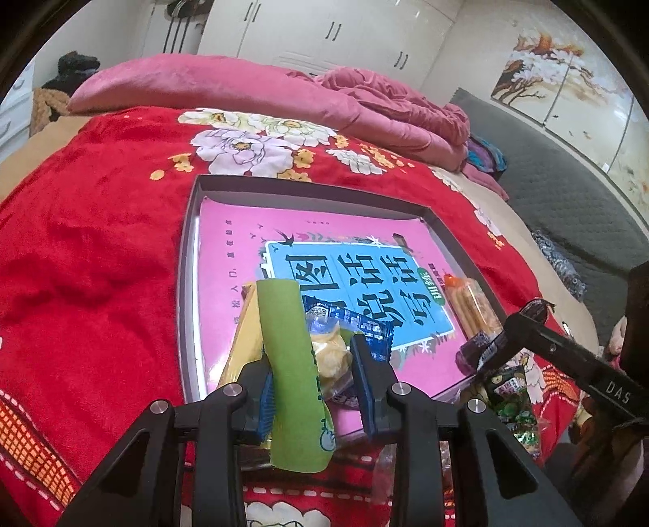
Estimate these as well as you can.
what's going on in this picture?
a black gripper is reaching over a tray with snack packets on it, sitting on a bed with a red floral blanket.
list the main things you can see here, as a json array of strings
["bed", "red floral blanket", "pink quilt", "tray", "snack packets", "black gripper", "grey headboard", "wall art", "white cupboards"]
For this image, determine the depth of the green packet @ (288, 345).
3.4 in.
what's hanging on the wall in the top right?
a multi-panel picture of a blossoming tree
Let me know the depth of the point at (135, 148).
9.4 in.
In this picture, how far from the camera is the point @ (472, 302)?
8.9 in.
Order the point at (400, 378) and the point at (155, 161) by distance to the camera: which is closest?
The point at (400, 378).
